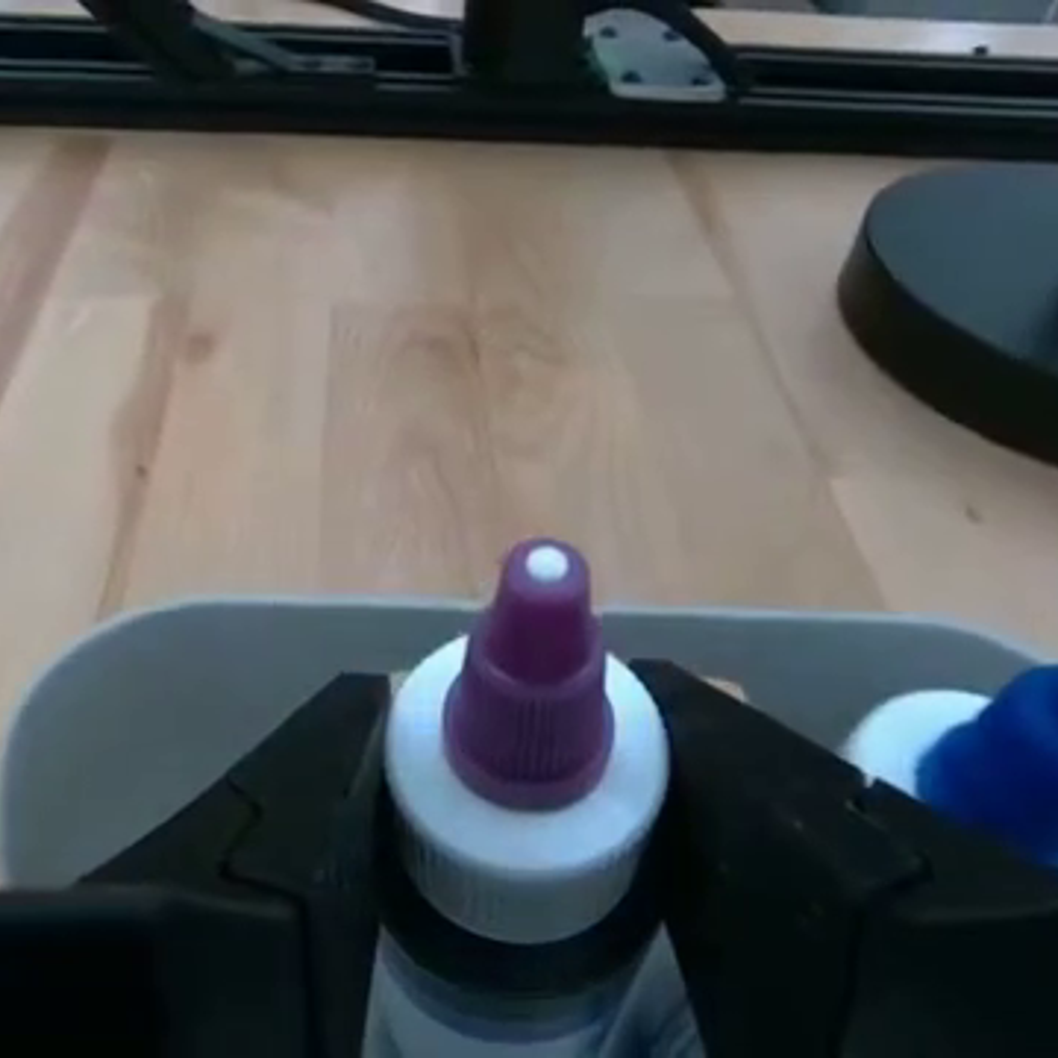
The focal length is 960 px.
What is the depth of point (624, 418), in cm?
28.3
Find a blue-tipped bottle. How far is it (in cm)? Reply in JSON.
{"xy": [1033, 762], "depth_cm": 7.7}
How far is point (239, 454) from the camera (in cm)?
26.3
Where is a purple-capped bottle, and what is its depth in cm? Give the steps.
Position in the image: (527, 745)
Endpoints: (393, 794), (660, 804)
Size in pixels = sqrt((660 - 393)^2 + (804 - 794)^2) = 267 px
Actual size: about 2.4 cm
Depth = focal length * actual size / size in pixels = 960 * 2.4 / 267 = 8.6 cm
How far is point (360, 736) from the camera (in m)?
0.084
